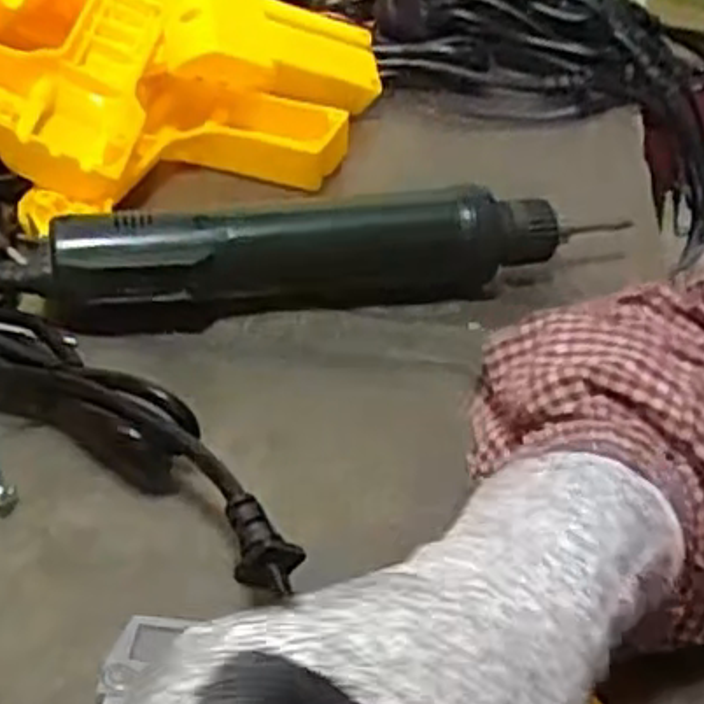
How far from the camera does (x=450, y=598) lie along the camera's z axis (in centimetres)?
21.7

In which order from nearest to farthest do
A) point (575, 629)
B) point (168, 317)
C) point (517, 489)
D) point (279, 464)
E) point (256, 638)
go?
point (256, 638) → point (575, 629) → point (517, 489) → point (279, 464) → point (168, 317)

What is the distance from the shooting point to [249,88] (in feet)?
1.802

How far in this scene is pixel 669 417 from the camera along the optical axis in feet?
0.925

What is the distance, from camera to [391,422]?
40.6 cm

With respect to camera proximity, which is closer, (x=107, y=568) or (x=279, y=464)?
(x=107, y=568)

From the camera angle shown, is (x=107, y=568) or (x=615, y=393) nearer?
(x=615, y=393)

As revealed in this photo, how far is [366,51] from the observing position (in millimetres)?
595

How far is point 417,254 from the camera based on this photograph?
0.459 m

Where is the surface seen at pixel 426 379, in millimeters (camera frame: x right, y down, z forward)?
(28, 11, 425)

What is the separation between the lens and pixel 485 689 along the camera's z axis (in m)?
0.203

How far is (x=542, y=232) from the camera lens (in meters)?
0.475

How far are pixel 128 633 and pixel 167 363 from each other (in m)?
0.133

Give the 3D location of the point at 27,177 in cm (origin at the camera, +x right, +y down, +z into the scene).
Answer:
(-14.6, -7.8, 48.4)

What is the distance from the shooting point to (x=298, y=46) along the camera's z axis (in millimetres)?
563

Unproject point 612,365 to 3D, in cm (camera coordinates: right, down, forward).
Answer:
(6.7, 0.4, 28.9)

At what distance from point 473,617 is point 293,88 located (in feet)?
1.295

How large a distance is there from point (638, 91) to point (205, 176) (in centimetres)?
25.2

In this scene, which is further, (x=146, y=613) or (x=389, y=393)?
(x=389, y=393)

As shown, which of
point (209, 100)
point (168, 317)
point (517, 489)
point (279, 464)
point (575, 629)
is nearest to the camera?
point (575, 629)

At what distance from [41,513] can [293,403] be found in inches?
4.07

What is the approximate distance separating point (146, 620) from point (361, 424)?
0.117 meters
